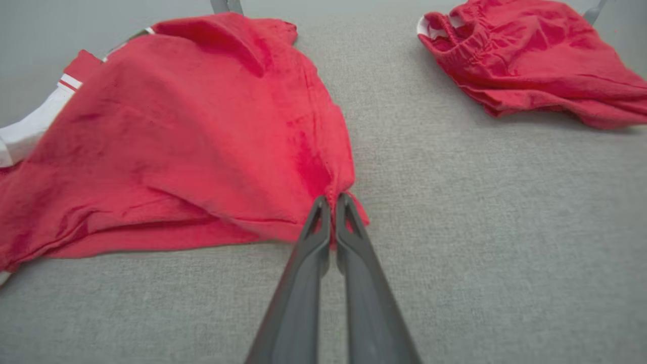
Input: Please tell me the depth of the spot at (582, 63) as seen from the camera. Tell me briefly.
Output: Depth: 7.6 inches.
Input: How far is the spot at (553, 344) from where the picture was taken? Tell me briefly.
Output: Approximately 4.6 inches.
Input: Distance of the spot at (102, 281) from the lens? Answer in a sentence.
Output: That's 5.9 inches.
